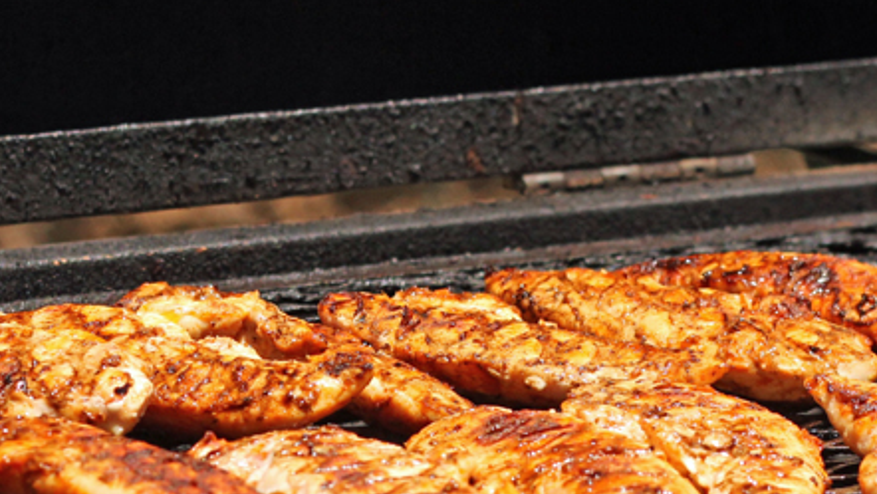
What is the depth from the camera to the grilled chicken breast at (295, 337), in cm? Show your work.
Edges: (151, 281), (444, 416)
Physical size across the line of sight ~ 12.4 cm
Size in the image = sqrt((444 - 151)**2 + (416 - 281)**2) = 323 px
Focal length ~ 5770 px
Distance from the camera = focal length * physical size / size in the image = 5770 * 12.4 / 323 = 221.5 cm
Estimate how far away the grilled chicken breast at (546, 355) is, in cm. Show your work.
Edges: (320, 303), (723, 373)
Physical size across the line of sight ~ 15.5 cm
Size in the image = sqrt((723 - 320)**2 + (373 - 303)**2) = 409 px
Distance from the camera = focal length * physical size / size in the image = 5770 * 15.5 / 409 = 218.7 cm
